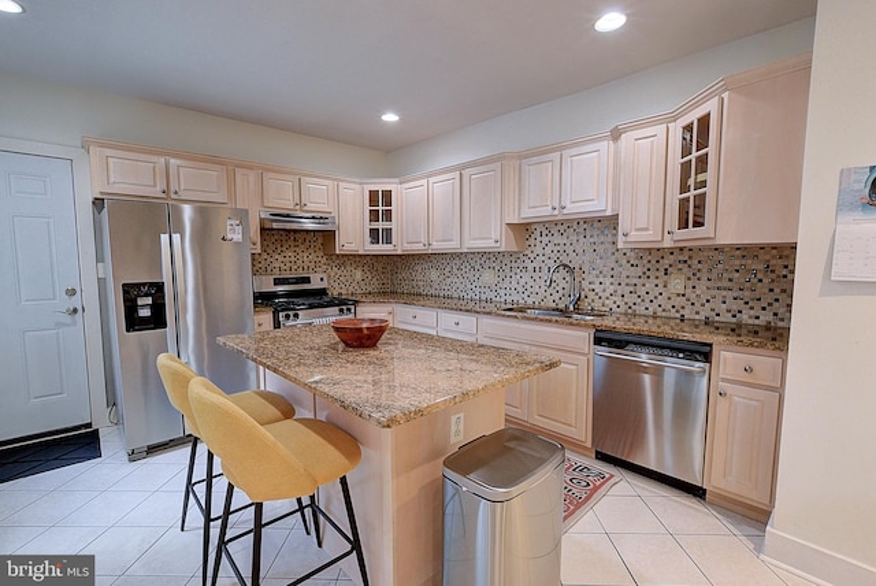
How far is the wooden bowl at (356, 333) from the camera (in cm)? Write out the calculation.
Edge pixels: (331, 325), (388, 325)
True size ≈ 27.1 cm
Apparent size = 388 - 331 = 57 px
Focal length ≈ 390 px
Depth = focal length * true size / apparent size = 390 * 27.1 / 57 = 185.4 cm
